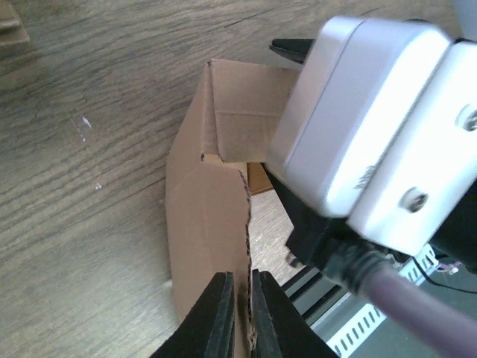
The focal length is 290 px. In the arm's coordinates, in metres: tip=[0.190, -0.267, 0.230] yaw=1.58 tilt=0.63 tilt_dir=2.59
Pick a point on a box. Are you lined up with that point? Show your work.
Box: at (214, 171)
Where the gripper would land if it went straight down: (165, 233)
Error right in the picture ≈ -0.001 m
Error up in the picture ≈ 0.042 m
Picture right, in the arm's axes = (cos(yaw), sin(yaw)) = (cos(1.58), sin(1.58)) = (-0.009, 1.000)
Picture up, in the arm's axes = (-sin(yaw), cos(yaw)) = (-1.000, -0.009)
Move = error right · picture right + error up · picture up = -0.001 · (-0.009, 1.000) + 0.042 · (-1.000, -0.009) = (-0.042, -0.001) m
Target = tip + move = (0.190, -0.267) + (-0.042, -0.001) = (0.148, -0.268) m
Length of the move = √((-0.042)² + (-0.001)²) = 0.042 m
Lined up (within 0.02 m)? 0.042 ≥ 0.02, so no
